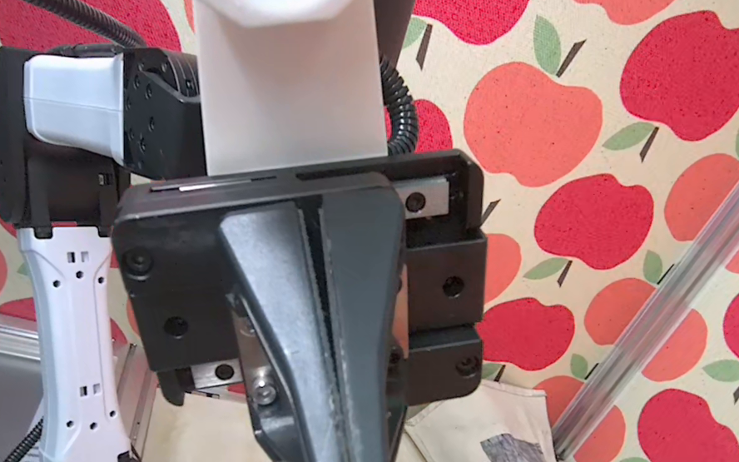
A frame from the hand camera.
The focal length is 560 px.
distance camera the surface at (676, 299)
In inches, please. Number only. 34.8
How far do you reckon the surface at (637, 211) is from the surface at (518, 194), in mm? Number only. 192
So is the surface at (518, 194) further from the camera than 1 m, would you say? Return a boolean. False
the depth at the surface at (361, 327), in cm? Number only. 11.5
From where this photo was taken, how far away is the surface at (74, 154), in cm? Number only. 44.8
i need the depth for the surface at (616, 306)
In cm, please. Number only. 91.1
